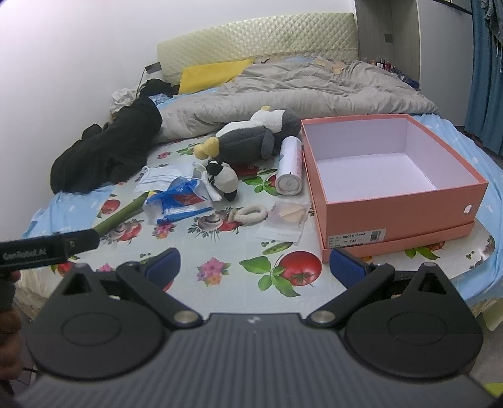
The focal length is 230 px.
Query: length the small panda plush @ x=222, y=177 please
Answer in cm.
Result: 9.1 centimeters
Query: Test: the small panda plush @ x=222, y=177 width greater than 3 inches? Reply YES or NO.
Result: NO
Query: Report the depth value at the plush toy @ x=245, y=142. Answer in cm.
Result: 56.6 centimeters
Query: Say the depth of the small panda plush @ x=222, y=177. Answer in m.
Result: 0.499 meters
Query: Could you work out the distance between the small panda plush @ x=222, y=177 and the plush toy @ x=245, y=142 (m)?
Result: 0.123 meters
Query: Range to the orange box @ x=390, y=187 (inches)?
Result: 18.5 inches
